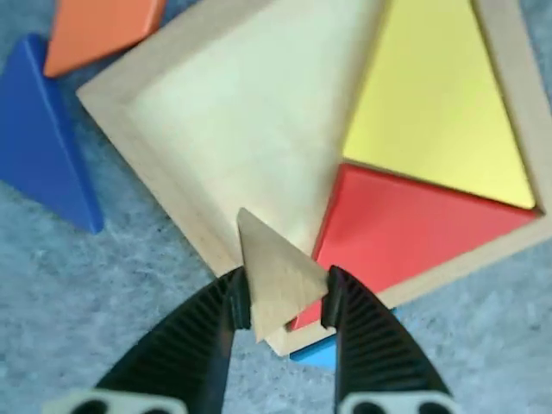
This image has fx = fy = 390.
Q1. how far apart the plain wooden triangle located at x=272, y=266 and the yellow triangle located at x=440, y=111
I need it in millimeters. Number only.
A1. 69

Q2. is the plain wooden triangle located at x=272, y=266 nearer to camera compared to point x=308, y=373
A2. yep

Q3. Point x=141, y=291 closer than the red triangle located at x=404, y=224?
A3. nope

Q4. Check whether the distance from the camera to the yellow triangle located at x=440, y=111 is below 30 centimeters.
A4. yep

